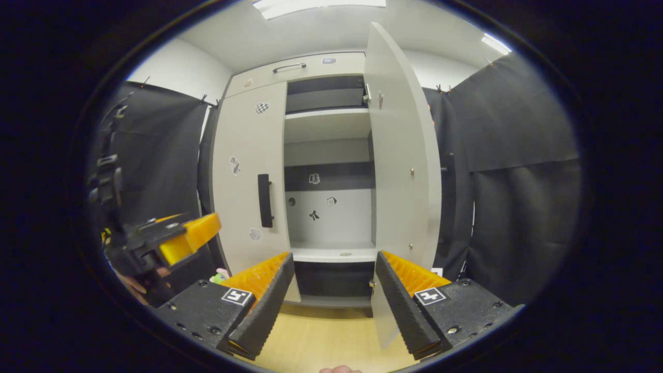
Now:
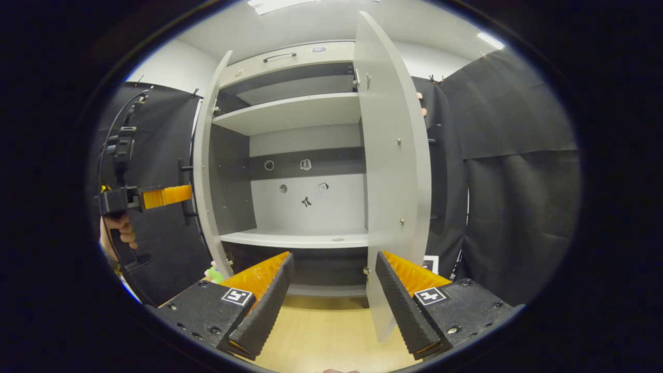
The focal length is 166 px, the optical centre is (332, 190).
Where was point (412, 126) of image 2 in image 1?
[429, 160]
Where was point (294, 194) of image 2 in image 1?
[302, 207]
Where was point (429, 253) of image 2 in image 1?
[435, 266]
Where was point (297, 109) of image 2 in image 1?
[307, 124]
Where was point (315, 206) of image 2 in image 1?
[322, 220]
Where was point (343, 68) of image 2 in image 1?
[353, 81]
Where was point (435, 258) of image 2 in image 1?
[439, 270]
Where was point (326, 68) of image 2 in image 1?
[336, 81]
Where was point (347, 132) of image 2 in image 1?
[356, 147]
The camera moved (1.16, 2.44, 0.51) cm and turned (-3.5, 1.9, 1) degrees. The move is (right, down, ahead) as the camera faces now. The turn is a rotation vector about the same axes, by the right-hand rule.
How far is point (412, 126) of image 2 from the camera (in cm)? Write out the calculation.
Same point in image 1: (429, 160)
Lens distortion: too large to triangulate
Depth ≈ 12.2 cm
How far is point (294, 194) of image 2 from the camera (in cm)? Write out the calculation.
Same point in image 1: (302, 207)
Lens distortion: small
Without the rotation = (302, 207) rotated by (3.5, -1.9, -1) degrees = (297, 197)
Shift in x = 297 − 294 = 3 px, too small to triangulate
Depth ≈ 69.7 cm
